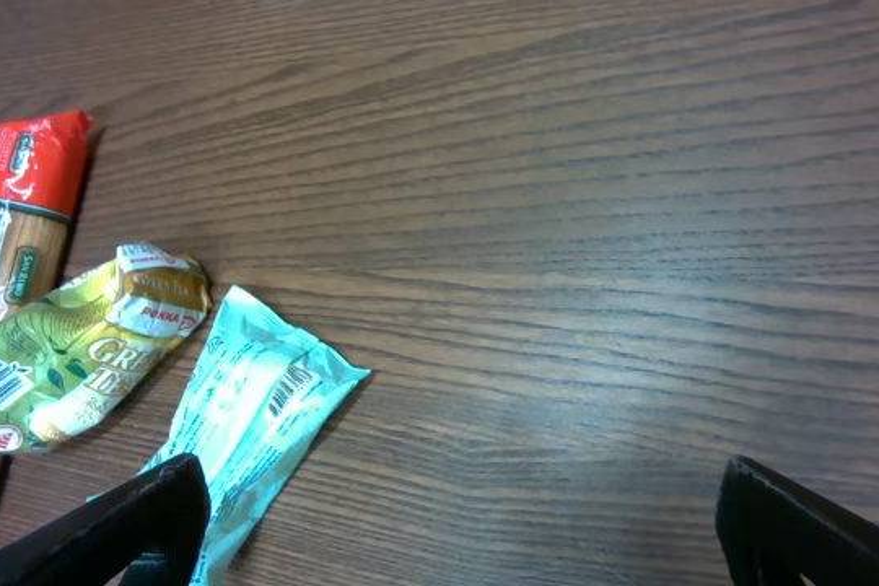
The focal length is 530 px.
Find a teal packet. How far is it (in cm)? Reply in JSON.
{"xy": [271, 381], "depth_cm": 23.5}
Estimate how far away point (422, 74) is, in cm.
27.2
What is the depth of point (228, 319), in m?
0.26
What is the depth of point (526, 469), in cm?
21.6
